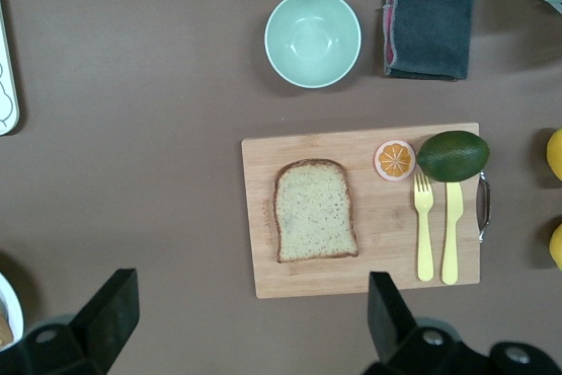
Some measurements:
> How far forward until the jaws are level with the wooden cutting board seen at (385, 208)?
38.4 centimetres
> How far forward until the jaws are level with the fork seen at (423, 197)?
37.2 centimetres
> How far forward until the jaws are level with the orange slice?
37.7 centimetres
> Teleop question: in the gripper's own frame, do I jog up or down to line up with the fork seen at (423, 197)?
down
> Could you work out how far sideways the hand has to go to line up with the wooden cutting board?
right: 16.0 centimetres
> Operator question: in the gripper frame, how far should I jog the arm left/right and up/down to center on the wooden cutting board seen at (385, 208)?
right: 16.0 centimetres / down: 8.4 centimetres
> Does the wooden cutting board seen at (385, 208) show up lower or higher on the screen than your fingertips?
higher
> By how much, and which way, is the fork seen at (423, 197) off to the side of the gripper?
right: 21.0 centimetres
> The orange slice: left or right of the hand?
right
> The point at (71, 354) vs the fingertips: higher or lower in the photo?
lower
